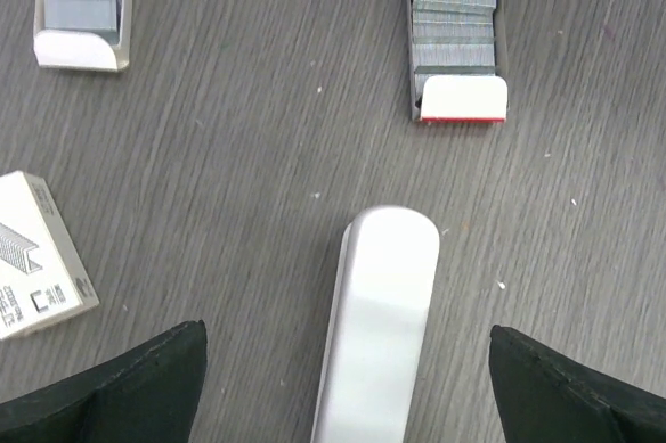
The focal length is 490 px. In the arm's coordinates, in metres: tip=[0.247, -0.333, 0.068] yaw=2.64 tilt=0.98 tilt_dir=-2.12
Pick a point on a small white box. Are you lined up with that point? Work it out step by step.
Small white box: at (1, 215)
Spot straight below the gripper: (346, 335)
Offset right in the picture ≈ -0.121 m
Offset up in the picture ≈ 0.042 m
Picture right, in the arm's axes = (cos(yaw), sin(yaw)) = (cos(2.64), sin(2.64)) = (-0.877, 0.481)
Picture up, in the arm's axes = (-sin(yaw), cos(yaw)) = (-0.481, -0.877)
Move = offset right × picture right + offset up × picture up = -0.121 × (-0.877, 0.481) + 0.042 × (-0.481, -0.877) = (0.086, -0.095) m
New position = tip + move = (0.247, -0.333) + (0.086, -0.095) = (0.333, -0.428) m
Length of the move = √(0.086² + (-0.095)²) = 0.128 m
Lined up (within 0.02 m)? 0.128 ≥ 0.02, so no
